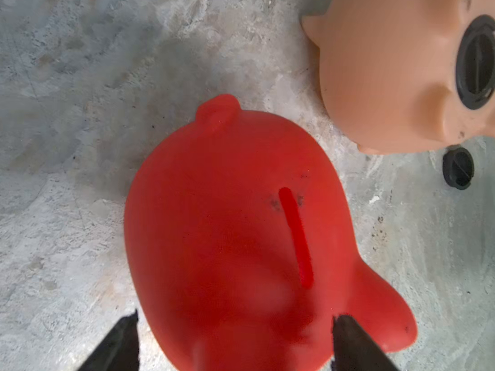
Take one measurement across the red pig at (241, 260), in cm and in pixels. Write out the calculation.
Actual span ≈ 8.9 cm
Edges: (144, 313), (347, 204)
Span in pixels = √((347 − 144)² + (313 − 204)²) = 230 px
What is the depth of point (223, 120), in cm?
12.3
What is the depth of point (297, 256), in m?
0.103
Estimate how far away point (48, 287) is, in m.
0.167
